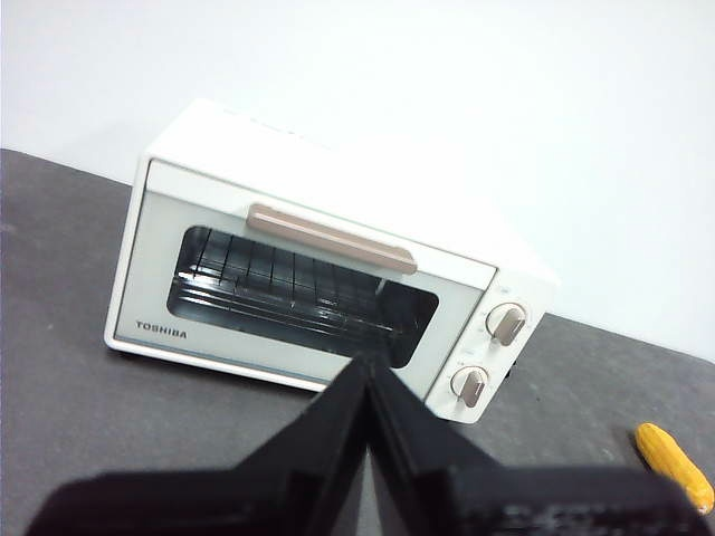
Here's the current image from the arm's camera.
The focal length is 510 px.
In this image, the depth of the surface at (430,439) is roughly nine centimetres.
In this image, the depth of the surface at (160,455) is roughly thirty-nine centimetres.
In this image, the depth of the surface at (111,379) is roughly forty-four centimetres.
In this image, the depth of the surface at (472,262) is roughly forty-three centimetres.
